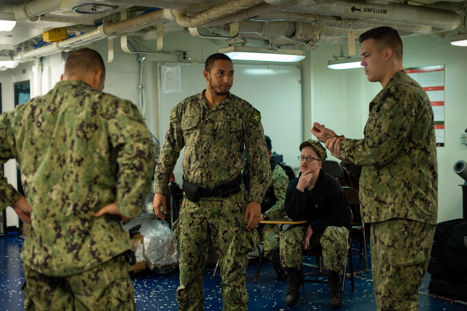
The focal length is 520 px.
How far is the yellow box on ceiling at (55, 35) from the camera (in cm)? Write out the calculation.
Endpoints: (42, 38), (67, 33)
Actual size ~ 26.8 cm
Apparent size = sqrt((67 - 42)**2 + (38 - 33)**2) = 25 px
Depth = focal length * actual size / apparent size = 520 * 26.8 / 25 = 557.4 cm
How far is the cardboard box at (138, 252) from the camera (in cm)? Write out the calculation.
Endpoints: (137, 233), (137, 271)
Actual size ~ 38.9 cm
Apparent size = 271 - 233 = 38 px
Depth = focal length * actual size / apparent size = 520 * 38.9 / 38 = 532.3 cm
